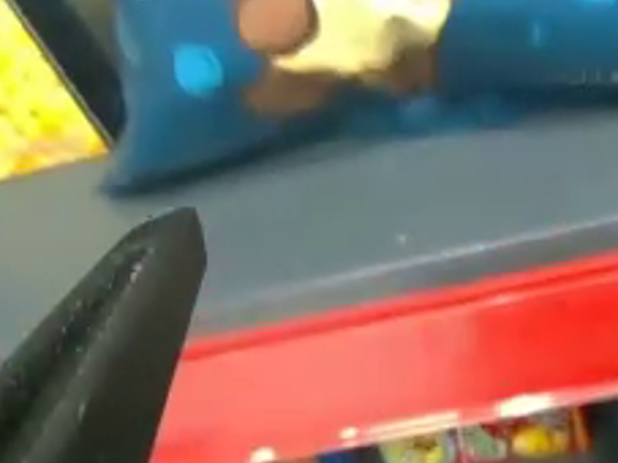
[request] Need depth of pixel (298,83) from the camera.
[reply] 10.0 in
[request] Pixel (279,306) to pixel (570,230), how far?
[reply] 3.2 in
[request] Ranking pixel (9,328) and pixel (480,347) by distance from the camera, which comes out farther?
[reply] pixel (9,328)
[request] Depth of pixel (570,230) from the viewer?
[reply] 9.2 in
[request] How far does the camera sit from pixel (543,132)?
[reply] 10.4 in
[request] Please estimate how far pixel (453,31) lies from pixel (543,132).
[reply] 1.9 in
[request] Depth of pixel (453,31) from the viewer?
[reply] 9.2 in
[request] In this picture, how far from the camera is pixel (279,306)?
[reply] 9.9 in
